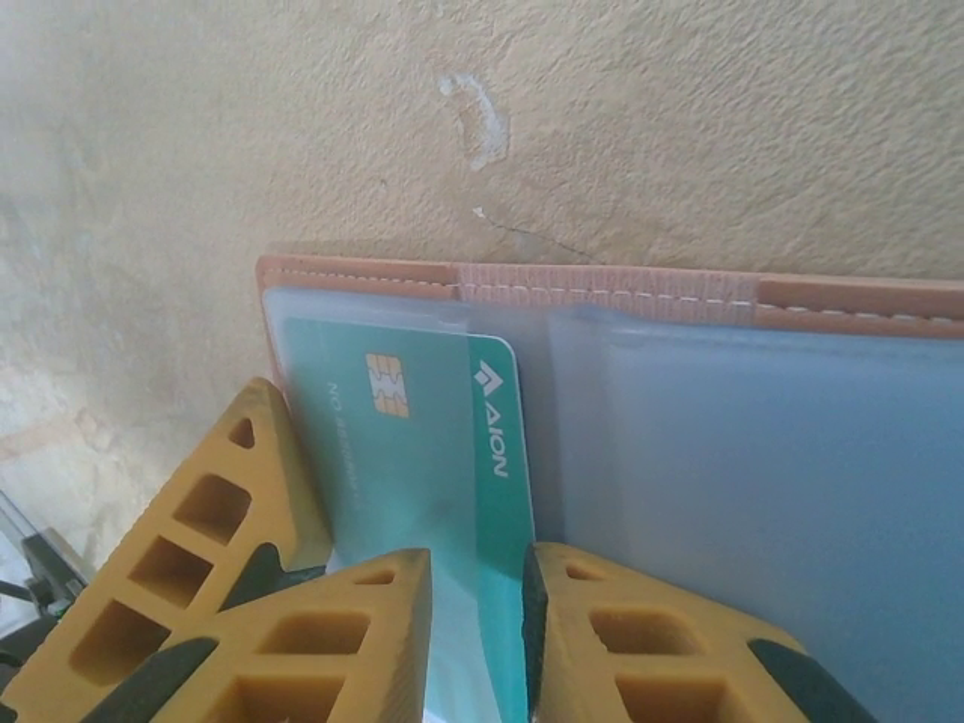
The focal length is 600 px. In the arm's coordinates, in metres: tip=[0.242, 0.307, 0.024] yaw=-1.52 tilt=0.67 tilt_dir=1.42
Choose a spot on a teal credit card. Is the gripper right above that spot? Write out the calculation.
Teal credit card: at (407, 452)
Where the gripper would land: (497, 559)
Gap right in the image ≈ -0.018 m
Gap up in the image ≈ 0.014 m
Image right, in the arm's axes = (cos(yaw), sin(yaw)) = (cos(-1.52), sin(-1.52)) = (0.051, -0.999)
Image up, in the arm's axes = (-sin(yaw), cos(yaw)) = (0.999, 0.051)
Move = gap right * image right + gap up * image up = -0.018 * (0.051, -0.999) + 0.014 * (0.999, 0.051) = (0.013, 0.019) m
Target = tip + move = (0.242, 0.307) + (0.013, 0.019) = (0.255, 0.326) m
Length of the move = sqrt(0.013^2 + 0.019^2) = 0.023 m
Lined up (within 0.02 m)? 0.023 >= 0.02, so no
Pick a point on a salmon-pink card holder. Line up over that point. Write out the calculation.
Salmon-pink card holder: at (603, 288)
Where the gripper would land: (497, 559)
Gap right in the image ≈ 0.012 m
Gap up in the image ≈ 0.045 m
Image right, in the arm's axes = (cos(yaw), sin(yaw)) = (cos(-1.52), sin(-1.52)) = (0.051, -0.999)
Image up, in the arm's axes = (-sin(yaw), cos(yaw)) = (0.999, 0.051)
Move = gap right * image right + gap up * image up = 0.012 * (0.051, -0.999) + 0.045 * (0.999, 0.051) = (0.046, -0.010) m
Target = tip + move = (0.242, 0.307) + (0.046, -0.010) = (0.288, 0.297) m
Length of the move = sqrt(0.046^2 + (-0.010)^2) = 0.047 m
Lined up before moving (within 0.02 m)? 0.047 >= 0.02, so no
